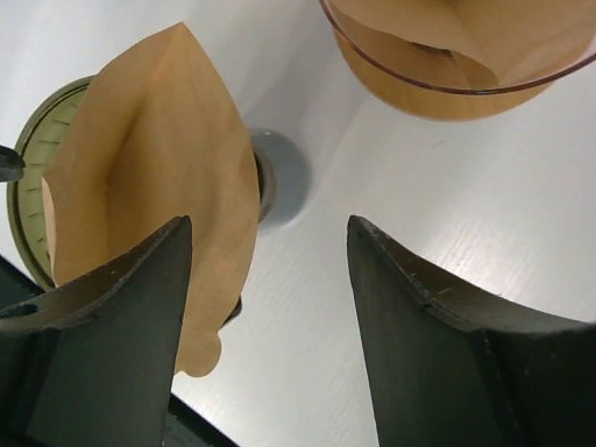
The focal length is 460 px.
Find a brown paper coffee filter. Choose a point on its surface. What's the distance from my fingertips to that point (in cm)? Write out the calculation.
Where the fingertips would meet: at (268, 225), depth: about 14.9 cm
Brown paper coffee filter: at (154, 150), depth: about 17.5 cm
Ahead = object depth - fingertip depth = 17.5 - 14.9 = 2.6 cm
Right of the fingertips: about -4.4 cm
Down from the fingertips: about -2.6 cm
Distance = sqrt(ahead^2 + right^2 + down^2) = sqrt(2.6^2 + (-4.4)^2 + (-2.6)^2) = 5.7 cm
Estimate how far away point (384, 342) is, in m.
0.10
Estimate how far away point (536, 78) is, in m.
0.14
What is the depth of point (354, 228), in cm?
14.3
